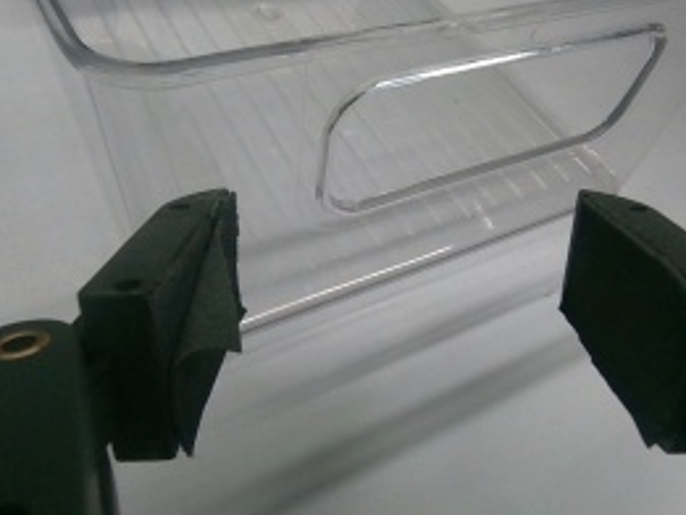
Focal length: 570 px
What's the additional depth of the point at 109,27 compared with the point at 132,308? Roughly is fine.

135 mm

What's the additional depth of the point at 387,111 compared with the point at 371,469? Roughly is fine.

73 mm

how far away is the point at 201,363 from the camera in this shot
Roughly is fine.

86 mm

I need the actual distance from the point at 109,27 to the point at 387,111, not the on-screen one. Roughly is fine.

104 mm

